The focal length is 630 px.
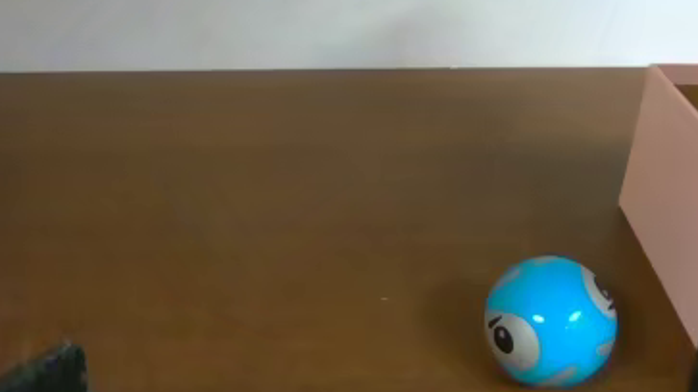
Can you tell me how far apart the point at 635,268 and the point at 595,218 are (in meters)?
0.051

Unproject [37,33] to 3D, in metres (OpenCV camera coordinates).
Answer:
(-0.297, -0.156, 0.610)

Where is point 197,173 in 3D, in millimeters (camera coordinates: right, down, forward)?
(-109, -17, 461)

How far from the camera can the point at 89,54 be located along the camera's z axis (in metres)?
0.621

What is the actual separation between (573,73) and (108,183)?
1.406 ft

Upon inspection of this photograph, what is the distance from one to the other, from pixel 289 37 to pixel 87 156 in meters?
0.220

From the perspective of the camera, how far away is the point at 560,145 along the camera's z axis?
18.88 inches

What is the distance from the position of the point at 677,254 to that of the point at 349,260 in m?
0.185

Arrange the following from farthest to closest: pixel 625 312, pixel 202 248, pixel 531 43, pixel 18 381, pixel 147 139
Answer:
pixel 531 43
pixel 147 139
pixel 202 248
pixel 625 312
pixel 18 381

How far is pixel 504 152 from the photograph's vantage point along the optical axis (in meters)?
0.474

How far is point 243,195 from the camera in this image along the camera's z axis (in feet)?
1.437

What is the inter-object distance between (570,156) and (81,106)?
1.368 feet

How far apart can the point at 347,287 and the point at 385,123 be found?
19.8 centimetres

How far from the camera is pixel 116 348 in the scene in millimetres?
327

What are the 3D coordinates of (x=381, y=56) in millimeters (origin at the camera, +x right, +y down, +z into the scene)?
(33, -139, 613)

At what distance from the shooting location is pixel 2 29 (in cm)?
60.9

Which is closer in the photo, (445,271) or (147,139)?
(445,271)

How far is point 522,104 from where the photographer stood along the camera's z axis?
53.9 cm

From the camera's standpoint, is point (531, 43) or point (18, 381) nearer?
point (18, 381)

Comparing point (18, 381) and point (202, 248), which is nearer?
point (18, 381)

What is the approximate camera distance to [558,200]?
0.418 metres

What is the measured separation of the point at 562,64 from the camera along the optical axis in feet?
2.006

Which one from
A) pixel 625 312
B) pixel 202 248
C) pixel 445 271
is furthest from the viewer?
pixel 202 248
